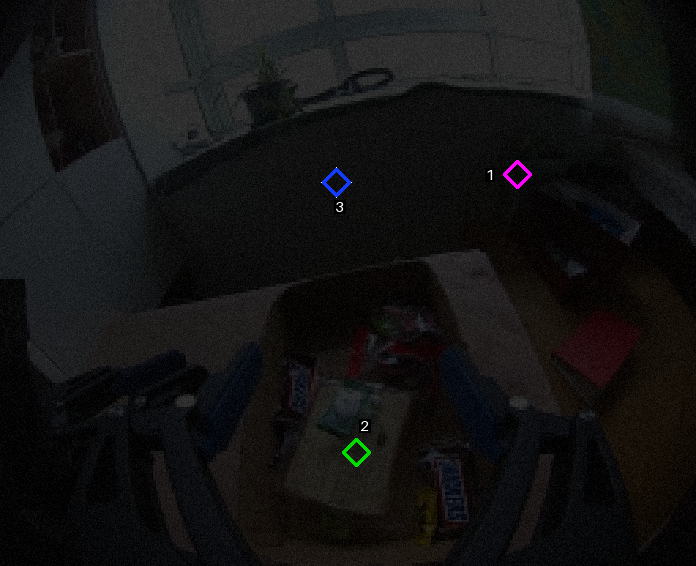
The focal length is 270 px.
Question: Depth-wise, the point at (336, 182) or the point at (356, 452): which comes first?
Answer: point at (356, 452)

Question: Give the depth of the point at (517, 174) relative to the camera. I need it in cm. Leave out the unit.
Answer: 59.3

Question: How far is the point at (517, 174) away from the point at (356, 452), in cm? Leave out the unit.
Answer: 74.7

